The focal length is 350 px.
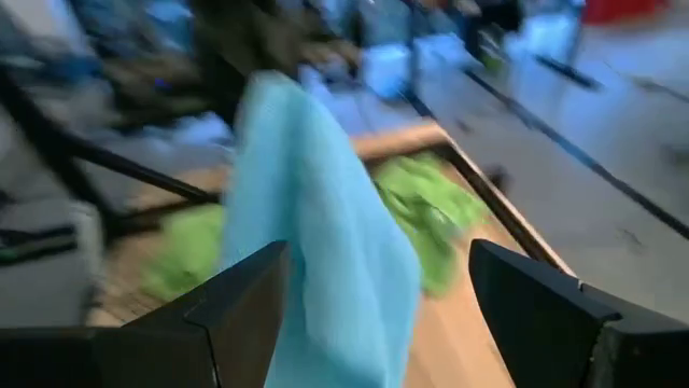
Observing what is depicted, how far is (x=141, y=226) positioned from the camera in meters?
0.706

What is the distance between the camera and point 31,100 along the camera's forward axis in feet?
1.680

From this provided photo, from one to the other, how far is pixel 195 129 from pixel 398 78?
5.886 feet

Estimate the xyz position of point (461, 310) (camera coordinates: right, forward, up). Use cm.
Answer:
(16.4, 51.6, -17.3)

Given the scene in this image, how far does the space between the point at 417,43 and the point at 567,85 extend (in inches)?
52.23

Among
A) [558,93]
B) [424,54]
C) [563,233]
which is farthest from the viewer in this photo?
[424,54]

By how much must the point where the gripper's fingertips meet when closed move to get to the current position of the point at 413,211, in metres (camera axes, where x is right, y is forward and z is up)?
(0.098, 0.496, -0.012)

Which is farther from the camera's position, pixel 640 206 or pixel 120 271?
pixel 640 206

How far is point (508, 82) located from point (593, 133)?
2.866 ft

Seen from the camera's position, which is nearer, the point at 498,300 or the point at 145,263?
the point at 498,300

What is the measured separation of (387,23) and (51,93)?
282.2cm

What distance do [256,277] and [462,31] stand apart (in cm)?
340.0

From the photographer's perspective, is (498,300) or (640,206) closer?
(498,300)

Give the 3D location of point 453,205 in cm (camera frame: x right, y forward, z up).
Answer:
(19.1, 64.9, -2.1)

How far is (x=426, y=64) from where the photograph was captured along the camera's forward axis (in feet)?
11.365

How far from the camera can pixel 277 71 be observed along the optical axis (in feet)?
0.744

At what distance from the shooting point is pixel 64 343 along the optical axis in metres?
0.034

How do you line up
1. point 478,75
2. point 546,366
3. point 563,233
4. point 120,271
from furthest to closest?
1. point 478,75
2. point 563,233
3. point 120,271
4. point 546,366

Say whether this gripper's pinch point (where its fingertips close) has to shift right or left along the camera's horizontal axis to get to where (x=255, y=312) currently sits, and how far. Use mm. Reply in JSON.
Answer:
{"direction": "left", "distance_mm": 32}

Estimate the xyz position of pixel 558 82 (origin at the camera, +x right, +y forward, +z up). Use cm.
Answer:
(173.1, 289.2, 93.4)

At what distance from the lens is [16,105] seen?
19.84 inches

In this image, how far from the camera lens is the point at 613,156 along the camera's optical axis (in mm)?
2101

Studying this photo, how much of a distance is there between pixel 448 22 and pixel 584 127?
67.46 inches

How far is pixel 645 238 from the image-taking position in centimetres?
161.8

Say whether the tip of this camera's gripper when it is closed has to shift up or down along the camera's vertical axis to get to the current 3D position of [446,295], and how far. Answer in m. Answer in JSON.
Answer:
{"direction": "down", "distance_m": 0.139}

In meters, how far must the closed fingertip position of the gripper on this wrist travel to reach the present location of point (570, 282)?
0.050

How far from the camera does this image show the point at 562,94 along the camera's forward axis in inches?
108.13
